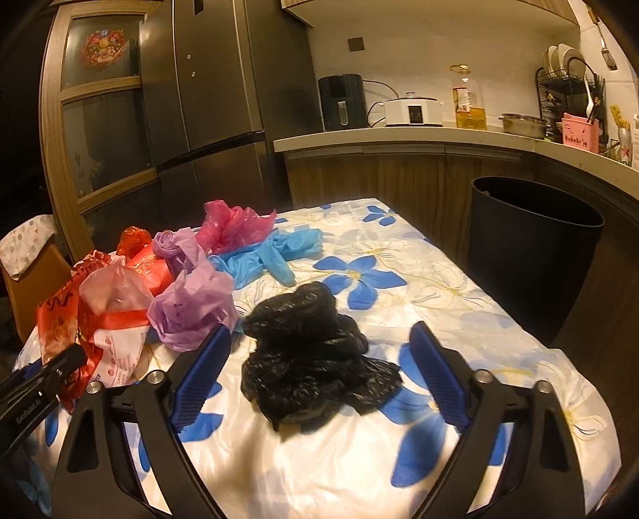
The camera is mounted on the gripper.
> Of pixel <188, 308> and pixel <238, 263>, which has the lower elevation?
Pixel <238, 263> is lower.
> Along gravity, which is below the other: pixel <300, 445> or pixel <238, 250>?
It's pixel <300, 445>.
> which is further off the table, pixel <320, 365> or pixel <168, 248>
Pixel <168, 248> is higher.
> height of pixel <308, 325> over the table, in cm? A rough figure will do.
Its height is 6 cm.
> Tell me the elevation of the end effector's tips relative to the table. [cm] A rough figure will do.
I'd estimate 5 cm.
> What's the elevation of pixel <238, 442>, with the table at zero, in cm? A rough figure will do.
It's 0 cm up.
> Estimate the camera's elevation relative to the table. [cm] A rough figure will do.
It's 15 cm up.
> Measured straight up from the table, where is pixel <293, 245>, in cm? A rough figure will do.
It's 2 cm up.
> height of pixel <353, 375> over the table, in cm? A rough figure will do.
Its height is 2 cm.
